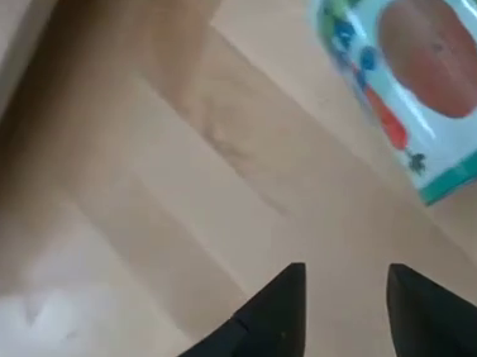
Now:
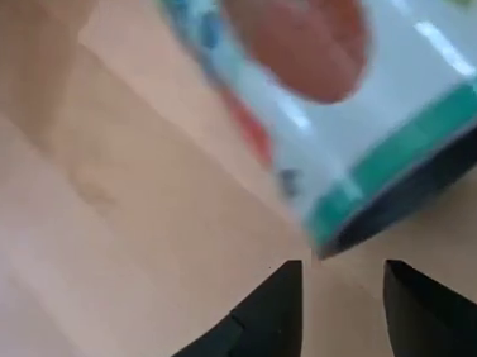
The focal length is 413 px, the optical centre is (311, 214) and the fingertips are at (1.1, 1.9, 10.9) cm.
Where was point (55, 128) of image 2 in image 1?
[191, 94]
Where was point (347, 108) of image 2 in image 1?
[466, 123]
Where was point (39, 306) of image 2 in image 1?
[187, 235]
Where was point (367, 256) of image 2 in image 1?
[451, 203]
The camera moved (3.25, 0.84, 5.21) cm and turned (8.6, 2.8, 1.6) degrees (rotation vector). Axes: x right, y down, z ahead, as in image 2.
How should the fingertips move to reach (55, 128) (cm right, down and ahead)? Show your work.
Match in image 1: (191, 94)
Lens distortion: small
Corrected for the turn = (191, 94) rotated by (-8.6, -2.8, -1.6) degrees = (170, 161)
Disparity in x = 170 − 55 = 115 px
Pixels from centre = 170 − 311 = -141 px
Depth = (focal length × move right − pixels from centre × move ahead) ÷ disparity = (413 × 3.25 − (-141) × 5.21) ÷ 115 = (1342.25 − (-734.61)) ÷ 115 = 2076.86 ÷ 115 = 18.1 cm
Right of the camera ≈ -11.4 cm
Down from the camera ≈ -3.8 cm
Offset = (right, down, depth) − fingertips = (-11.4, -3.8, 18.1) − (1.1, 1.9, 10.9) = (-12.5, -5.7, 7.2) cm
Between the fingers? no
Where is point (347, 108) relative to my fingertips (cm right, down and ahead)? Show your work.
Match in image 1: (466, 123)
Lens distortion: small
Corrected for the turn = (466, 123) rotated by (-8.6, -2.8, -1.6) degrees = (439, 184)
Disparity in x = 439 − 347 = 92 px
Pixels from centre = 439 − 311 = 128 px
Depth = (focal length × move right − pixels from centre × move ahead) ÷ disparity = (413 × 3.25 − 128 × 5.21) ÷ 92 = (1342.25 − 666.88) ÷ 92 = 675.37 ÷ 92 = 7.3 cm
Right of the camera = (x − centre x) × depth ÷ focal length = (347 − 311) × 7.3 ÷ 413 = 0.6 cm
Down from the camera = (y − centre y) × depth ÷ focal length = (108 − 214) × 7.3 ÷ 413 = -1.9 cm
Offset = (right, down, depth) − fingertips = (0.6, -1.9, 7.3) − (1.1, 1.9, 10.9) = (-0.5, -3.8, -3.6) cm
Between the fingers? no
